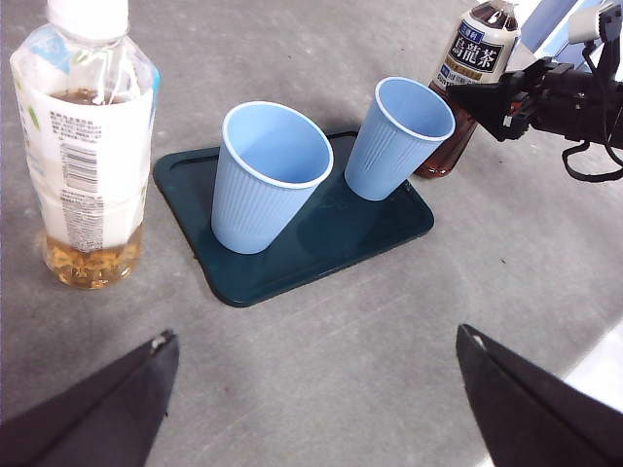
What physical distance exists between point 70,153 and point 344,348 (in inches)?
9.77

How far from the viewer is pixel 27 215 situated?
0.333 m

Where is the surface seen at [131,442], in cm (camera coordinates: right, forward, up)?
(-4.1, 9.8, -4.6)

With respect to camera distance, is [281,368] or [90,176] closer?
[90,176]

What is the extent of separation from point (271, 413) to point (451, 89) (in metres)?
0.363

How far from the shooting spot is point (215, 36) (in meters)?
0.547

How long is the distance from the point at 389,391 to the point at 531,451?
288mm

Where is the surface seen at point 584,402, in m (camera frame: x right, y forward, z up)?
(0.048, 0.081, -0.031)

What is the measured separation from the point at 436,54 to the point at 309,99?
320 millimetres

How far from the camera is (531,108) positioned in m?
0.429

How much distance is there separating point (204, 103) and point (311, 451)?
35.4cm

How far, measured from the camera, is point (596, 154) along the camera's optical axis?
758 mm

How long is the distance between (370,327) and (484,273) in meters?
0.170

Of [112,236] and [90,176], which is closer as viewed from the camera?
[90,176]

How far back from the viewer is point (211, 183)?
0.410 metres

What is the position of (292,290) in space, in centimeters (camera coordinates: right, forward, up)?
(-2.3, 38.1, -4.8)

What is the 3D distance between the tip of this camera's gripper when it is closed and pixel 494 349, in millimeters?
44

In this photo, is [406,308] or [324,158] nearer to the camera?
[324,158]

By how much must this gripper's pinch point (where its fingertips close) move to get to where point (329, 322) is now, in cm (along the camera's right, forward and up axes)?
(0.8, 25.3, -4.6)

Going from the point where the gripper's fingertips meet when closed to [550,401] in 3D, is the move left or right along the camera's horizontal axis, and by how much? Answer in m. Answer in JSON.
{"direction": "right", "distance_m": 0.042}

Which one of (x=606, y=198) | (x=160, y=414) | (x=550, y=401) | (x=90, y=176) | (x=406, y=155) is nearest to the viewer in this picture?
(x=550, y=401)

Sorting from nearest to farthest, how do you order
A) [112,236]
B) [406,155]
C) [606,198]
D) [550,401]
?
1. [550,401]
2. [112,236]
3. [406,155]
4. [606,198]

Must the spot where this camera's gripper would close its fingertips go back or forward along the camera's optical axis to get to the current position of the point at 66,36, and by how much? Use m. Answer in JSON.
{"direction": "forward", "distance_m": 0.063}

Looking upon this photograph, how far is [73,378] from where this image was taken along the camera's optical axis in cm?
28.4

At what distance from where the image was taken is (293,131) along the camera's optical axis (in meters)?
0.348

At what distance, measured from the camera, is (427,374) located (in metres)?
0.383

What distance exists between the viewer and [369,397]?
35.1 cm
